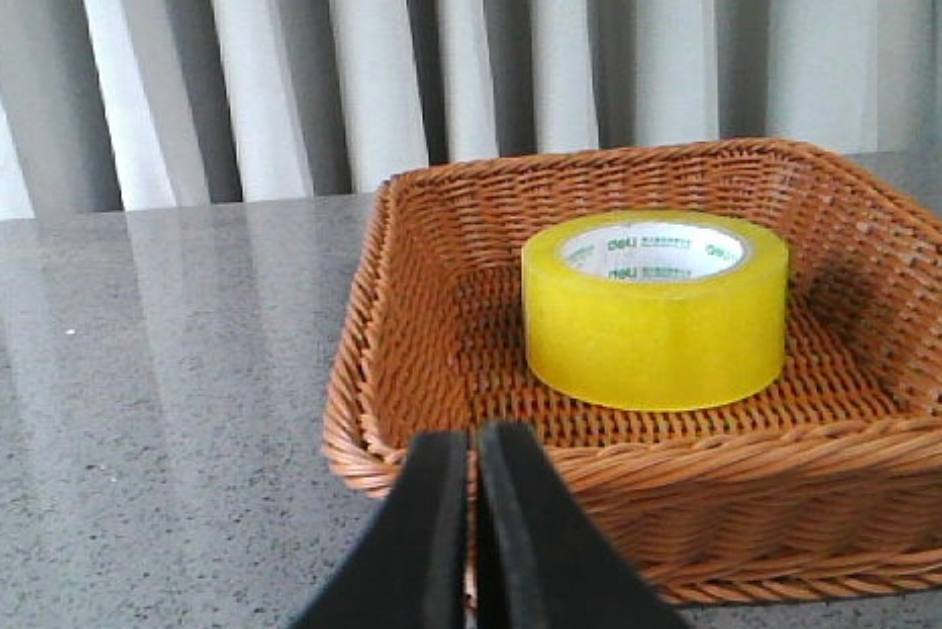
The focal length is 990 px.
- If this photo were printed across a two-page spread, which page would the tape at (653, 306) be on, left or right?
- Right.
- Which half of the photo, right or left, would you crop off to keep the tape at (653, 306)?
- Left.
